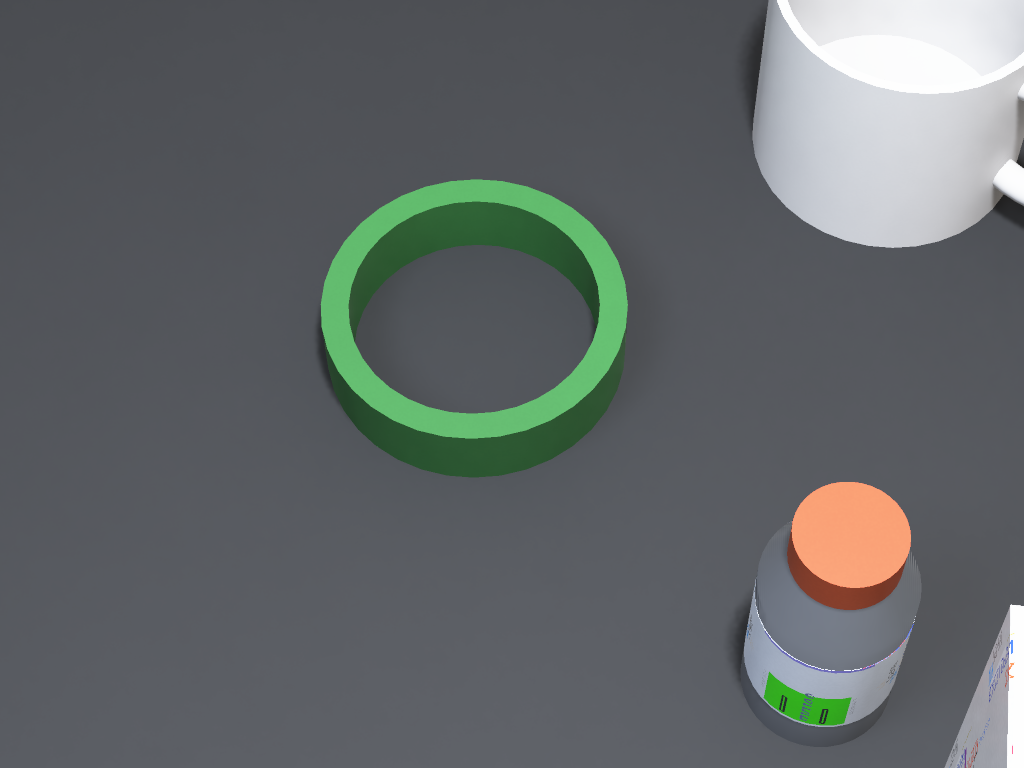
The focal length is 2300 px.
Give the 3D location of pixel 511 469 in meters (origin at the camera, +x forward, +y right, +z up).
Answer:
(0.690, 0.000, -0.026)

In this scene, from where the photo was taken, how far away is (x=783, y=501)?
26.99 inches

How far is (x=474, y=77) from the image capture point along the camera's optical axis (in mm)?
768

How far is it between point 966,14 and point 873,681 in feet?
0.806

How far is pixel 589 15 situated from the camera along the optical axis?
2.563ft

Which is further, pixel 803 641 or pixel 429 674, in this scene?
pixel 429 674

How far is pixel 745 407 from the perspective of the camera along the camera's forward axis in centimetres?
70.2

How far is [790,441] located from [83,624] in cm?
21.7

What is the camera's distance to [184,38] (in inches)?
30.65

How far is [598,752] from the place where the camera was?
0.646m

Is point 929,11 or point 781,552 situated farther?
point 929,11

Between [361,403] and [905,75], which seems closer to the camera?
[361,403]

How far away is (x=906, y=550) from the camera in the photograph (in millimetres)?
577

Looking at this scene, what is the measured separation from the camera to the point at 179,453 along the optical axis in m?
0.697

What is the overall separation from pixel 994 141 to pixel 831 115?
0.052 m

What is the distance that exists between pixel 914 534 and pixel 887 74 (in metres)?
0.169

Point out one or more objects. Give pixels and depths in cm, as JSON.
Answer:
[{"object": "bottle", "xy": [831, 616], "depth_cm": 58.5}]

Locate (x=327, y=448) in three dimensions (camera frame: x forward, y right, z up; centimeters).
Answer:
(69.7, -5.6, -2.0)
